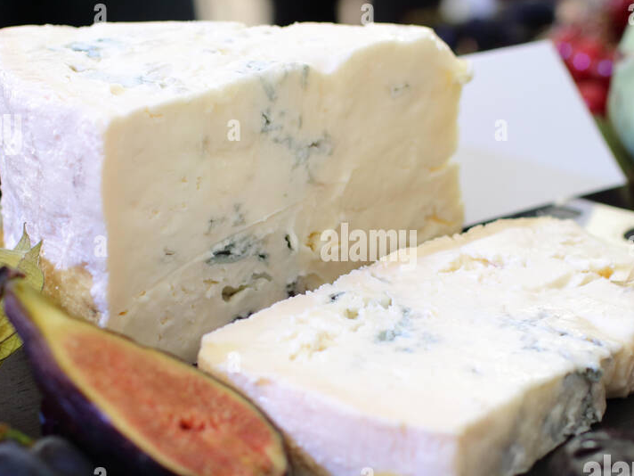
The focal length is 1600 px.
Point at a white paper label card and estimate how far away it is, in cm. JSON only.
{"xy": [527, 135], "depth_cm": 43.1}
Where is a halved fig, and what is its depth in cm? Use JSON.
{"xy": [144, 409], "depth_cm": 27.2}
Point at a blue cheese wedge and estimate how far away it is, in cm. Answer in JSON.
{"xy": [456, 357], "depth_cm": 29.9}
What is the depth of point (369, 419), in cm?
27.8
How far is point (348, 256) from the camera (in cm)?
35.6
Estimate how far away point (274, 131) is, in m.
0.33
